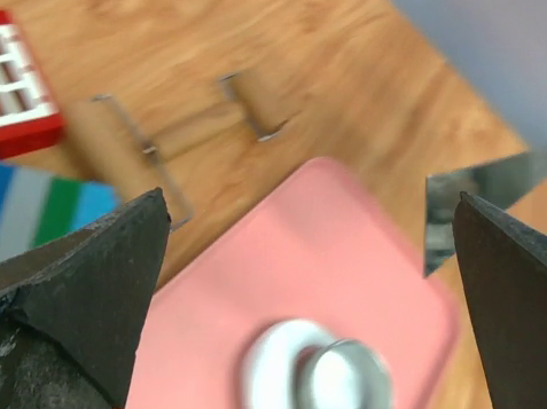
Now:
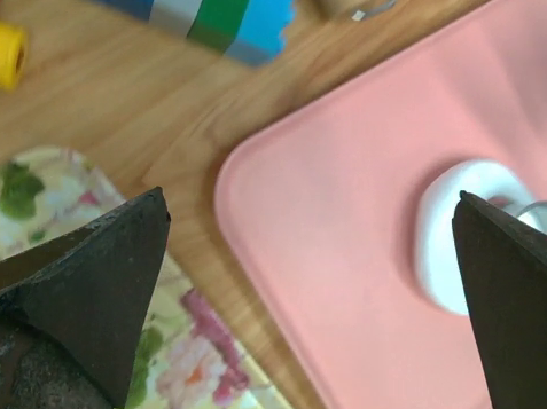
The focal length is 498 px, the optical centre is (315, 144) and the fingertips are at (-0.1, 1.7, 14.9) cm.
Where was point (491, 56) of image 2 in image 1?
[281, 234]
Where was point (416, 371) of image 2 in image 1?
out of view
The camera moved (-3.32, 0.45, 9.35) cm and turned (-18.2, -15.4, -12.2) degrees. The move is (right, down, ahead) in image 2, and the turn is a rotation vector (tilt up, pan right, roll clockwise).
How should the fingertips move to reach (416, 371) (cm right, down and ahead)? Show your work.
Match in image 1: out of view, so can't triangulate
Depth ≈ 28.0 cm
Right of the camera ≈ 5.8 cm
Down from the camera ≈ 12.9 cm
From the fingertips = (right, down, depth) - fingertips = (5.8, 12.9, 28.0) - (-0.1, 1.7, 14.9) = (5.9, 11.2, 13.1) cm
Between the fingers? no
